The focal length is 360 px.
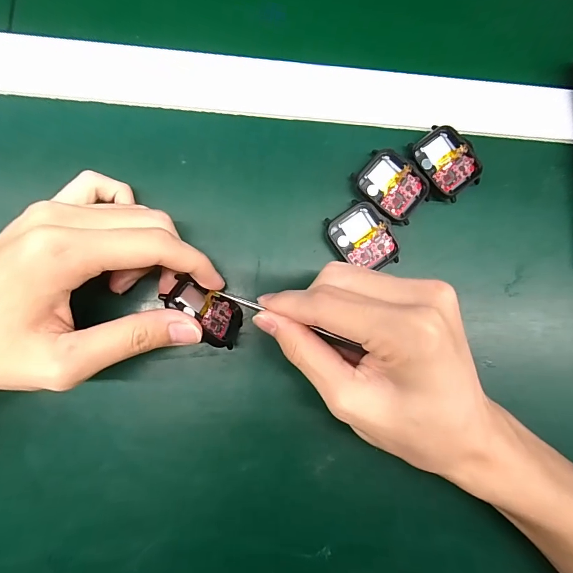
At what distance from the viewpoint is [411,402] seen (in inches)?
6.56

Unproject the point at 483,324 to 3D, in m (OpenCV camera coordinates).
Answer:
(0.133, 0.026, 0.243)

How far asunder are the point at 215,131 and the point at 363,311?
0.16 metres

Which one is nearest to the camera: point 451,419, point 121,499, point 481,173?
point 451,419

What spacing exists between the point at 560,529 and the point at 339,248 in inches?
7.37

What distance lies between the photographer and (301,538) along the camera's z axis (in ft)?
0.72

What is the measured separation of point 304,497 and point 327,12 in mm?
693

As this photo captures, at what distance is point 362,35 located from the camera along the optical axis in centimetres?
60.4

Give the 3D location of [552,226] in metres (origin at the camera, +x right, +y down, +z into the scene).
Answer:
(0.189, -0.042, 0.256)

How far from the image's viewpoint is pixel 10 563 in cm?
20.7

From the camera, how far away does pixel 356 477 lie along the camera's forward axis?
0.23m

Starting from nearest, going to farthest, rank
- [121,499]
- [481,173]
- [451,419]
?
[451,419] → [121,499] → [481,173]

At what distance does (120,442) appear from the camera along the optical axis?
0.22 metres

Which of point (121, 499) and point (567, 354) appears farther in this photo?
point (567, 354)

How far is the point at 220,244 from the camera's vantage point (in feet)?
0.77

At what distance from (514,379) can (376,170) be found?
0.553ft

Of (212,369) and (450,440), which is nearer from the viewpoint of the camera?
(450,440)

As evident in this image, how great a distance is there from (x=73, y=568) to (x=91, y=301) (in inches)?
6.13

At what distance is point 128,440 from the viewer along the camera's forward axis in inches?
8.61

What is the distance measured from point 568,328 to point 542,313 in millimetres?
20

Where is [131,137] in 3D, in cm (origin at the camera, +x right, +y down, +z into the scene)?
(-10.2, -9.8, 23.6)

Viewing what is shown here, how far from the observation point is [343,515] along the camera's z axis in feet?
0.74

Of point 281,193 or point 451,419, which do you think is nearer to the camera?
point 451,419
